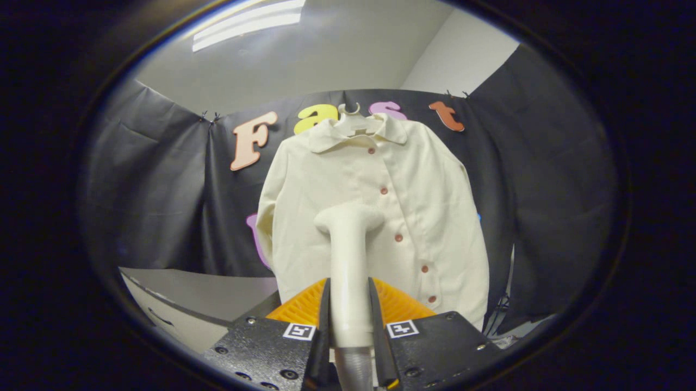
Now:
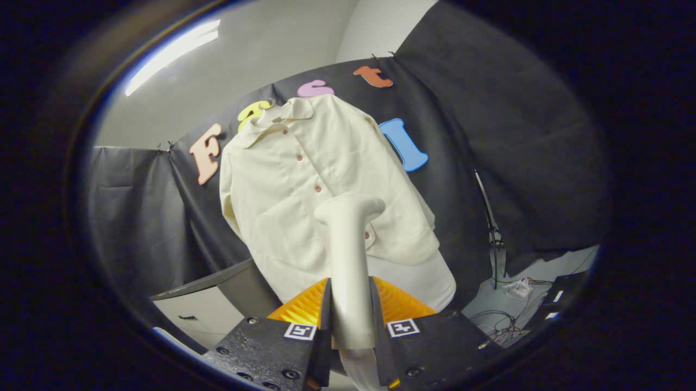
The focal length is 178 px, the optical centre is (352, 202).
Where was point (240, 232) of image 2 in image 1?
[271, 255]
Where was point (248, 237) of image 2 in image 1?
[281, 269]
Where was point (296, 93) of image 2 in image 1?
[367, 109]
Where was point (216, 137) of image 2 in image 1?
[268, 126]
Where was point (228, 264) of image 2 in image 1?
[227, 266]
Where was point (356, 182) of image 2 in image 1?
[440, 240]
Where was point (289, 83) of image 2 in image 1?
[360, 96]
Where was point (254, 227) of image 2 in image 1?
[295, 261]
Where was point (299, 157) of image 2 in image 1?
[383, 190]
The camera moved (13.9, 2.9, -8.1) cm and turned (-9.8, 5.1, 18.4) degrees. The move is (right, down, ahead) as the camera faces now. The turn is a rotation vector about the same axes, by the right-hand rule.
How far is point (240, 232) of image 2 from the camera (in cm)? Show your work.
Same point in image 1: (271, 255)
Lens distortion: too large to triangulate
Depth by eye ≈ 38.2 cm
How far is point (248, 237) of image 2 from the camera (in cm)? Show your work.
Same point in image 1: (281, 269)
Lens distortion: too large to triangulate
Depth by eye ≈ 36.2 cm
